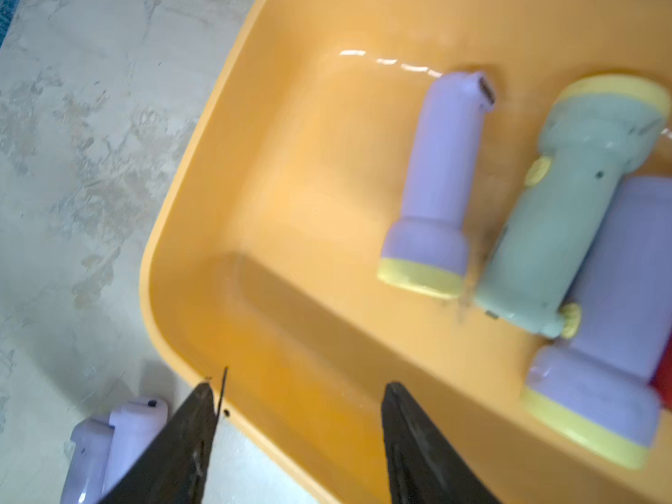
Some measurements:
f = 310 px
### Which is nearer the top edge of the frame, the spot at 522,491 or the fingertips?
The fingertips

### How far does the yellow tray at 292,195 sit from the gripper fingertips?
Roughly 16.5 cm

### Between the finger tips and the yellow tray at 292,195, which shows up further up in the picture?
The yellow tray at 292,195

